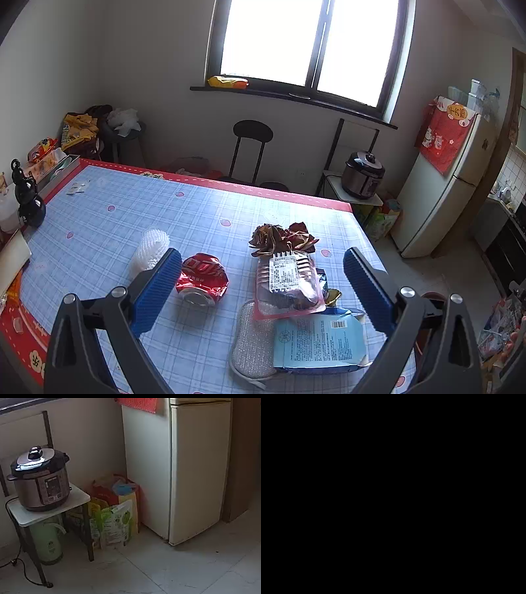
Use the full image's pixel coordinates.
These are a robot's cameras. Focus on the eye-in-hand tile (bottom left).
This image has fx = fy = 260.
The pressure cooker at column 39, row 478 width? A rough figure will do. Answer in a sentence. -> The pressure cooker at column 39, row 478 measures 11 inches across.
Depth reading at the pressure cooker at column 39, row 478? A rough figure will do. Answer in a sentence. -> The distance between the lens and the pressure cooker at column 39, row 478 is 46 inches.
